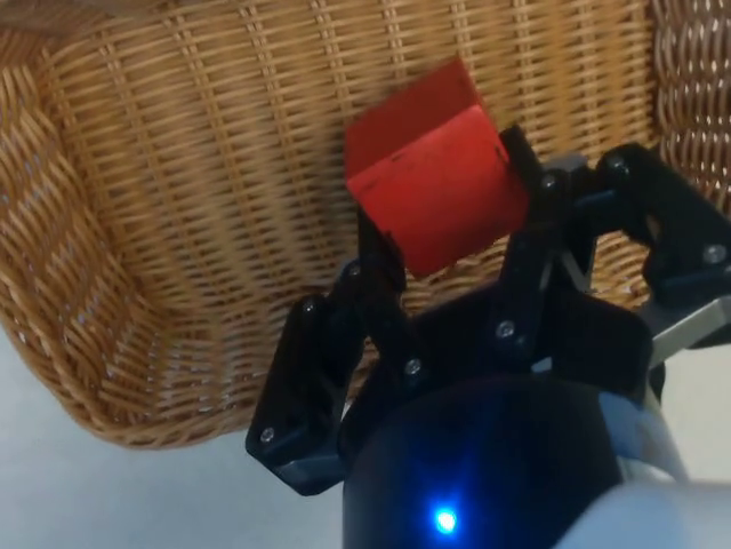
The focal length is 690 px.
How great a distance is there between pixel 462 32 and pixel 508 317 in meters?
0.171

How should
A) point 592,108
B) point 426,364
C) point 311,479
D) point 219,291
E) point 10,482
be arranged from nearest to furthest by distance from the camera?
point 426,364
point 311,479
point 592,108
point 219,291
point 10,482

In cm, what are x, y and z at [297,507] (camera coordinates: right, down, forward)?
(-4.0, 12.6, 39.8)

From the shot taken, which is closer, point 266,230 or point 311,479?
point 311,479

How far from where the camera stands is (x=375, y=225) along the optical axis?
21.9cm

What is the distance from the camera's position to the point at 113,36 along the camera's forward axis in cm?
26.6

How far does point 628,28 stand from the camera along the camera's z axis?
0.920 feet

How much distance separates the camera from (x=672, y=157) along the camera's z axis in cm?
29.8

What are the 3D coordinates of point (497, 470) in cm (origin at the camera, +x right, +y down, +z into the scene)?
(2.0, 2.9, 11.0)

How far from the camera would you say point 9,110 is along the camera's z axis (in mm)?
261

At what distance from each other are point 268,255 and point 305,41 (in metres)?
0.092

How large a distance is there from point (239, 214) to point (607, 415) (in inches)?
8.51

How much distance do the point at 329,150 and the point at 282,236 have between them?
4.4 centimetres

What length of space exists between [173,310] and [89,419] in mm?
59

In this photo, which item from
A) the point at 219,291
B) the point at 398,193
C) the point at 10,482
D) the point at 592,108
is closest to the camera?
the point at 398,193

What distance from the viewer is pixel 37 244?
267 millimetres

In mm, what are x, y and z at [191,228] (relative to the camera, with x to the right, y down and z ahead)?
(-76, -25, 301)

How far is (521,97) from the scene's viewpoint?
28.9cm

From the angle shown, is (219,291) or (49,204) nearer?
(49,204)

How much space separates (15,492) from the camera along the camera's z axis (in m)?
0.378

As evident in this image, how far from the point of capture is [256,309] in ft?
1.041

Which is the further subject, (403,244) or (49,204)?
(49,204)
